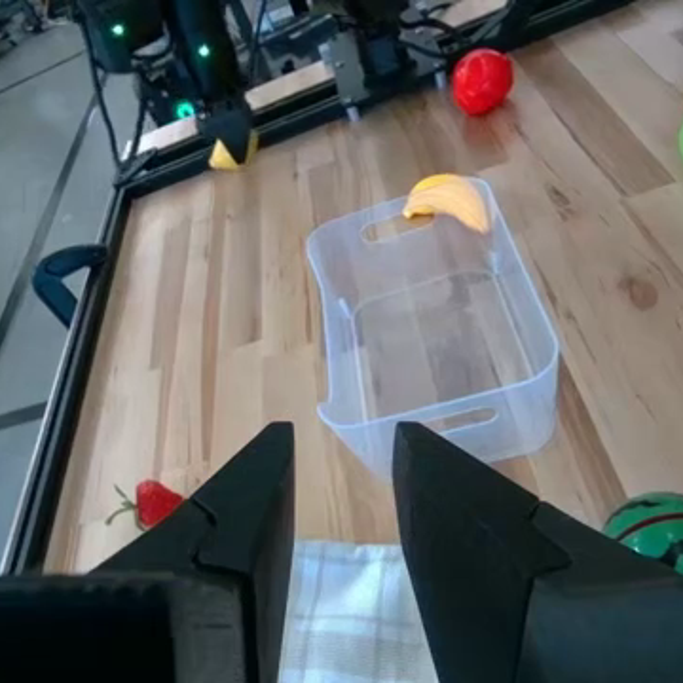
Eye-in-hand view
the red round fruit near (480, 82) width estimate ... 5.8 cm.
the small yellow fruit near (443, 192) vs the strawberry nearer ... The strawberry.
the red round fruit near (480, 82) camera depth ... 61.9 cm.
